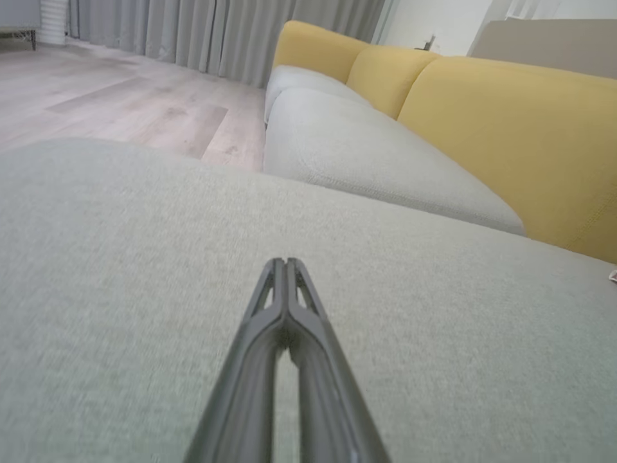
What depth does the camera see the point at [494, 431] at? Answer in centimeters.
Estimated at 17.6 cm.
Estimate how far from the lens the point at [53, 263] is. Answer in centimeters.
It's 17.6 cm away.
Can you measure the point at [95, 403] to the point at [30, 210]? Answer in centimeters.
About 17.1 cm, straight-line.
Need the farther of the point at [95, 403] and the point at [256, 66] from the camera.
The point at [256, 66] is further away.
